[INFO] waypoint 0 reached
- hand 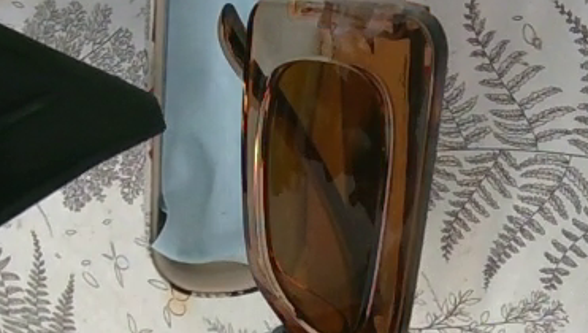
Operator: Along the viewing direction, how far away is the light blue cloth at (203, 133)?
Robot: 24.4 cm
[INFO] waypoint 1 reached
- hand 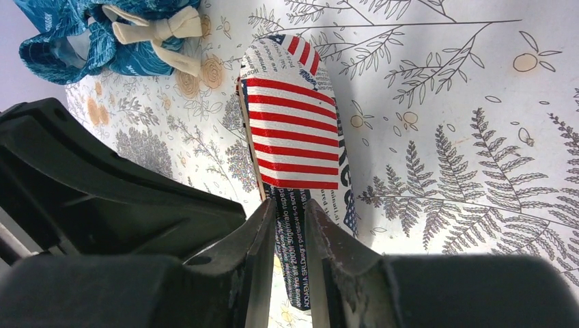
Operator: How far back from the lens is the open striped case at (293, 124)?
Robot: 14.4 cm
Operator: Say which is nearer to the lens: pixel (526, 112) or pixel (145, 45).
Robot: Pixel (526, 112)
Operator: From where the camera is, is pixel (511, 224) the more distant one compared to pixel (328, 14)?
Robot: No
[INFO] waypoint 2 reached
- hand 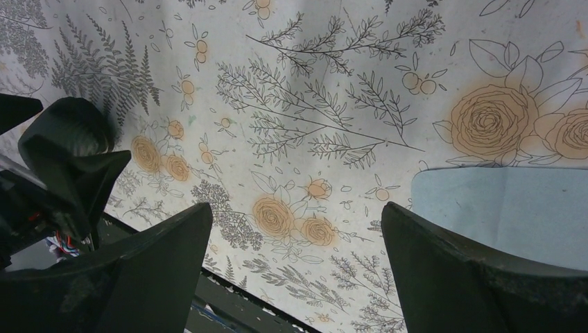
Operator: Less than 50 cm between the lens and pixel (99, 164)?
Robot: Yes
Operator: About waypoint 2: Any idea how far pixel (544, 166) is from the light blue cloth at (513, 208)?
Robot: 2.9 cm
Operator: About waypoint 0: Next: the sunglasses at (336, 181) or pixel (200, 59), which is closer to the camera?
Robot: The sunglasses at (336, 181)
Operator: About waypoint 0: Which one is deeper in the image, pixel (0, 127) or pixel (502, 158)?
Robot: Pixel (502, 158)
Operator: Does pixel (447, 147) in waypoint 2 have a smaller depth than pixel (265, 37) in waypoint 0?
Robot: No
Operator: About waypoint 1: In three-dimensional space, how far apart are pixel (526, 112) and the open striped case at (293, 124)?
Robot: 10.9 cm
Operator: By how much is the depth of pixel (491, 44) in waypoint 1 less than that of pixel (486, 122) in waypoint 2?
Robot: 2.6 cm
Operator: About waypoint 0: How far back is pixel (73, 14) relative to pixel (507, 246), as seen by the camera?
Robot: 6.2 cm
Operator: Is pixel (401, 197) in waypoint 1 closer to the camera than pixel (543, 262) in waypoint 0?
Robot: Yes
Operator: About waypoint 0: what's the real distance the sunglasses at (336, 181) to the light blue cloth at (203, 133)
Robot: 12.5 cm
